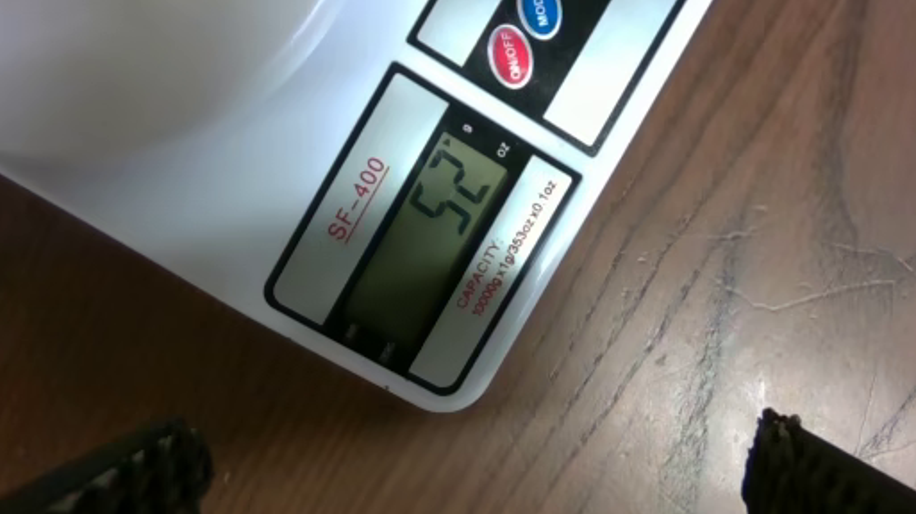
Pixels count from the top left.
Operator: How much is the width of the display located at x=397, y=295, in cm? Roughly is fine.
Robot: Around 2 cm, I'd say.
